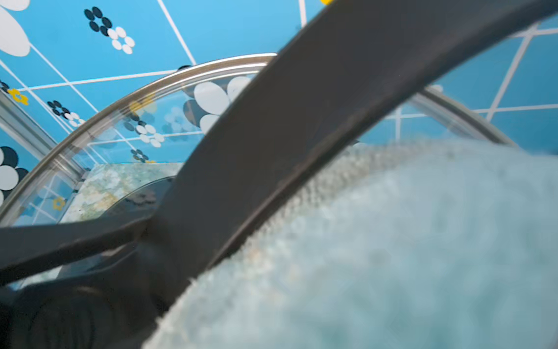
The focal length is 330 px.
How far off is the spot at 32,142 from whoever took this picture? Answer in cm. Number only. 62.8
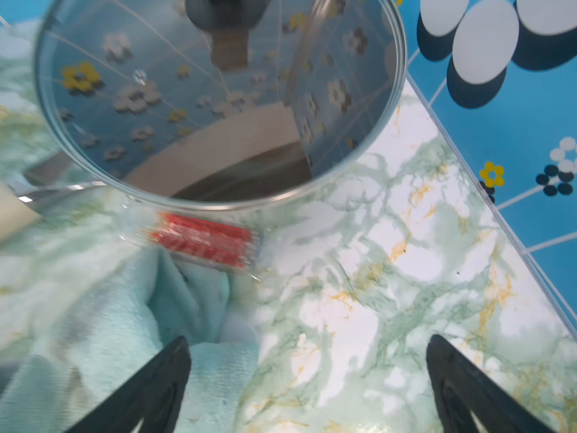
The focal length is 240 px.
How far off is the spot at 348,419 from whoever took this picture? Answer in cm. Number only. 20.7
